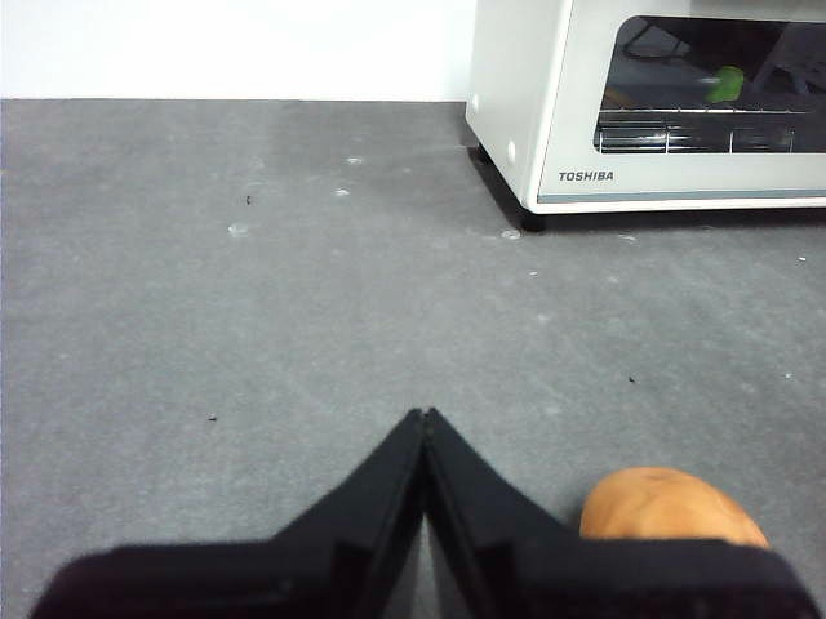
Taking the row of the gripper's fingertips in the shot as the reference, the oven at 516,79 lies above it.
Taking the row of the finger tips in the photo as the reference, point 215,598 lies below it.
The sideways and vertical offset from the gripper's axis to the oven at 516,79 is 69 millimeters to the right and 79 millimeters up.
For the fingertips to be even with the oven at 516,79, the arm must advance 363 millimeters.
